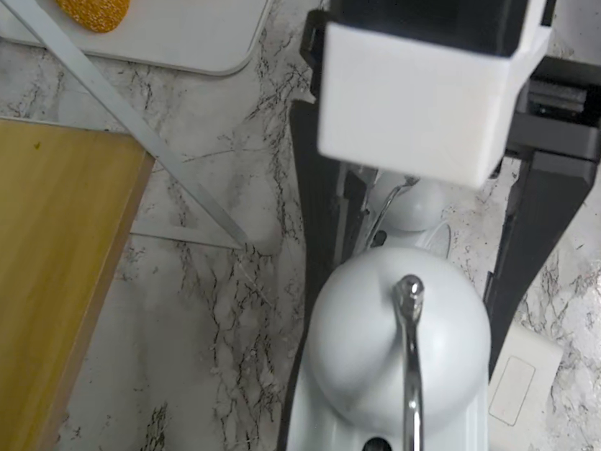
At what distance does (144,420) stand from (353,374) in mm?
355

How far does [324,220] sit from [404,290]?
2.49 inches

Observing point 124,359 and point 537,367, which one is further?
point 124,359

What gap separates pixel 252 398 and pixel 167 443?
72mm

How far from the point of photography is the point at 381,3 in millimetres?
77

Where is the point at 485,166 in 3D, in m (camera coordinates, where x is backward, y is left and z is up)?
(-0.079, -0.033, 0.010)

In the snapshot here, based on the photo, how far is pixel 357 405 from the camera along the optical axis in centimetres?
11.0

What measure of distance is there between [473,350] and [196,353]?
350 mm

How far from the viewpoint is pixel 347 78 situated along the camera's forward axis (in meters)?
0.083

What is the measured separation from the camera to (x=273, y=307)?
42.8 centimetres

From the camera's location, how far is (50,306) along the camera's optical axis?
0.291 metres

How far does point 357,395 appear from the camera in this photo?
11.0cm

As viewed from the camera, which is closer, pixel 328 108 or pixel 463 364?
pixel 328 108

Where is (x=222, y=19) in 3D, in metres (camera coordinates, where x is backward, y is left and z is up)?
(-0.550, 0.077, 0.208)

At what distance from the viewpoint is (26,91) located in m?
0.563

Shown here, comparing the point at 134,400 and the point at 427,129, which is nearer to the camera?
the point at 427,129

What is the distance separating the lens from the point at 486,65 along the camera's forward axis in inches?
2.89

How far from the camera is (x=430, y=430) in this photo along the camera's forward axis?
0.368ft

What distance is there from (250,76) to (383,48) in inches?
18.06

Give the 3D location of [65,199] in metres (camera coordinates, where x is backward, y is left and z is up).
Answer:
(-0.313, 0.129, 0.014)

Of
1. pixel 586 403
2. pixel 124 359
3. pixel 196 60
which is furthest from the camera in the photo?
pixel 196 60

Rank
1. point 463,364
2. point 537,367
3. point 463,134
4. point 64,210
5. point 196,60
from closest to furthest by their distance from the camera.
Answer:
point 463,134
point 463,364
point 537,367
point 64,210
point 196,60

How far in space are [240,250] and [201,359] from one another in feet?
0.302
